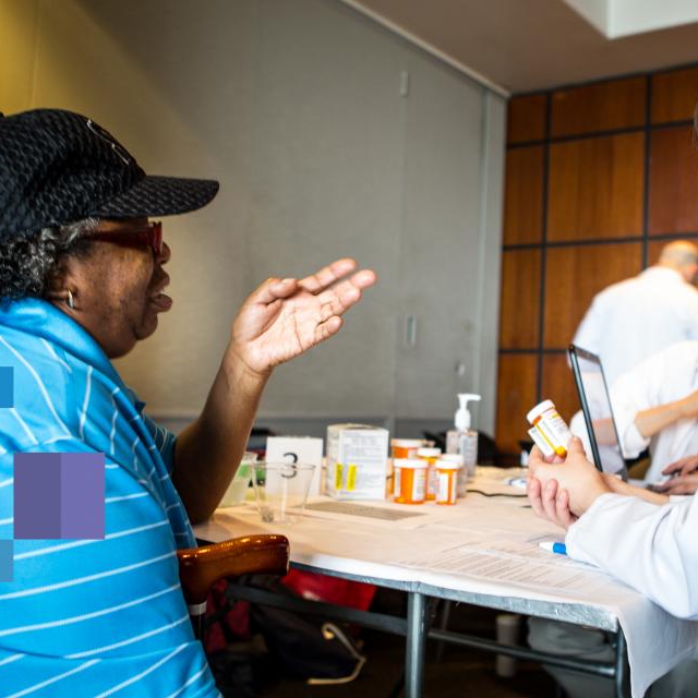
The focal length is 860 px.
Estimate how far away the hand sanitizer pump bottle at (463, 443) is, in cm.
241.6
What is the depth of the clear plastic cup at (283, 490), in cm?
179.6
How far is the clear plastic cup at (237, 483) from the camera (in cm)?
186.3
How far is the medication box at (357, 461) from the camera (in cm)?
202.5
